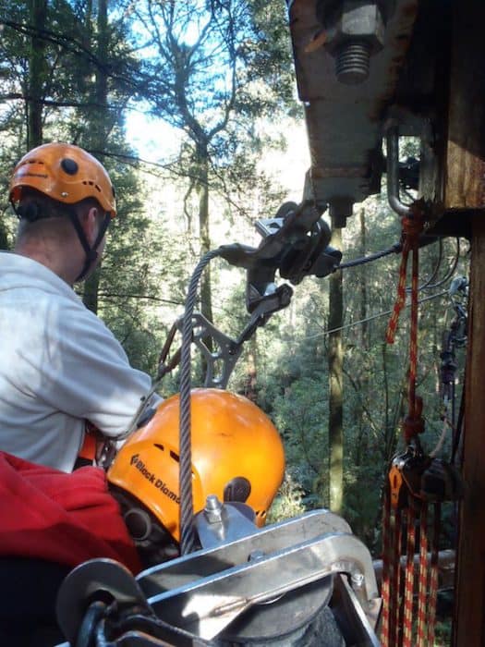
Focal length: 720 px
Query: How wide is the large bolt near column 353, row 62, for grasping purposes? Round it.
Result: approx. 4cm
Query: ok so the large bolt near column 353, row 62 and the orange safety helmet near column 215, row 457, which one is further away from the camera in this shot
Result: the orange safety helmet
